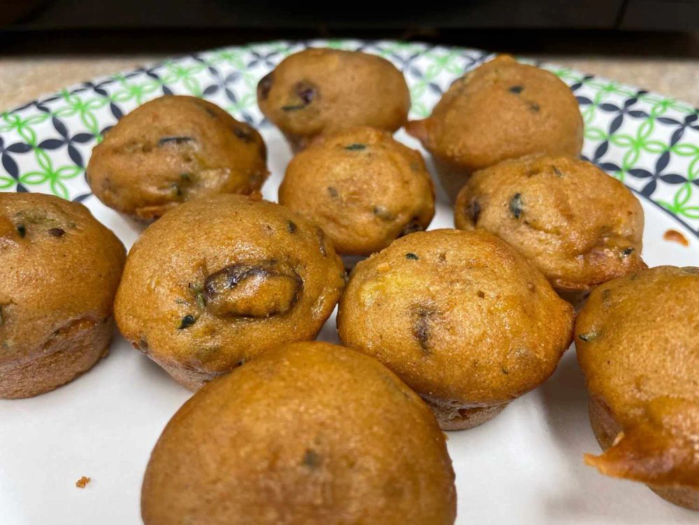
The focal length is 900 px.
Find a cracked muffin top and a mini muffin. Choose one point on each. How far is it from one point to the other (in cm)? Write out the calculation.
Cracked muffin top: pixel (226, 285), depth ≈ 18.6 cm
Mini muffin: pixel (457, 322), depth ≈ 18.3 cm
Gap in the image plane ≈ 4.8 cm
Depth gap = 18.6 - 18.3 = 0.3 cm
Distance = √(gap in the image plane² + depth gap²) = √(4.8² + 0.3²) = 4.8 cm
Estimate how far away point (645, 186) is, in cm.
25.6
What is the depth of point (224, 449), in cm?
15.8
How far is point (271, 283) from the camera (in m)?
0.187
